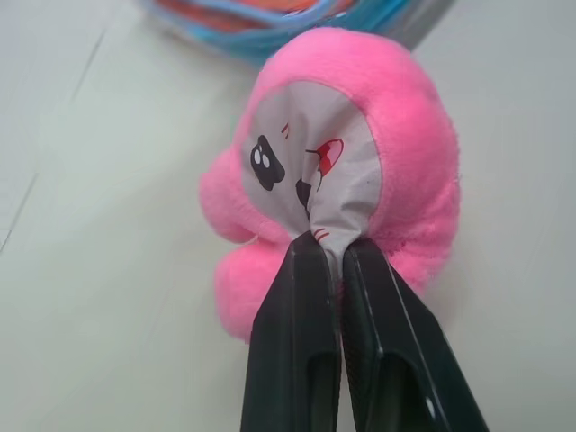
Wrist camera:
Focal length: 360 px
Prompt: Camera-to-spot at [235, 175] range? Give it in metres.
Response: Maybe 0.113 metres.

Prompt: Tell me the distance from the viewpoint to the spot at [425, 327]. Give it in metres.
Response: 0.063 metres, roughly.

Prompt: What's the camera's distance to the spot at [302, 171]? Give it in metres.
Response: Its depth is about 0.097 metres.

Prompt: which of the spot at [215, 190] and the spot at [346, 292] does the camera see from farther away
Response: The spot at [215, 190] lies farther out.

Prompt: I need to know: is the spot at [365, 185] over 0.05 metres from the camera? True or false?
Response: True.

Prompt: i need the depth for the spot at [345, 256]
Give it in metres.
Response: It's about 0.080 metres away.

